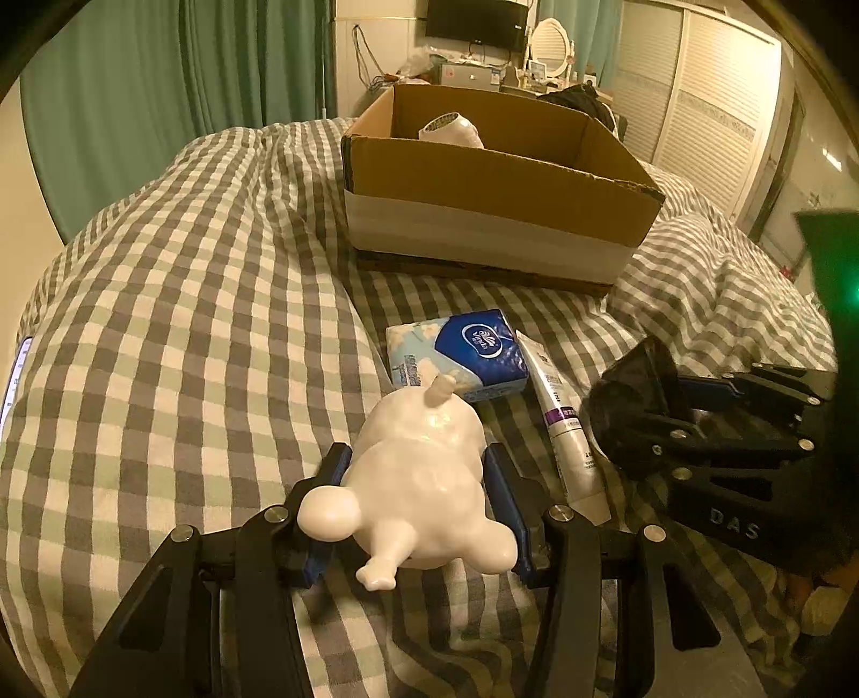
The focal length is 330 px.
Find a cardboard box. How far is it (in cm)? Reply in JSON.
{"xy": [556, 200], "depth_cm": 16.9}
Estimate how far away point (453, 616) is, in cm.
10.4
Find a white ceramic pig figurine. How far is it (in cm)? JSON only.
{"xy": [409, 500], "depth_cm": 7.3}
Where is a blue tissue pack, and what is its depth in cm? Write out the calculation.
Location: (472, 347)
Edges: (390, 371), (518, 349)
Size in pixels = √((518 - 390)² + (371 - 349)²) = 130 px
Actual size ≈ 7.0 cm
Depth = focal length · actual size / size in pixels = 330 · 7.0 / 130 = 17.8 cm
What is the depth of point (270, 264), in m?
0.170
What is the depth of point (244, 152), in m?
0.246
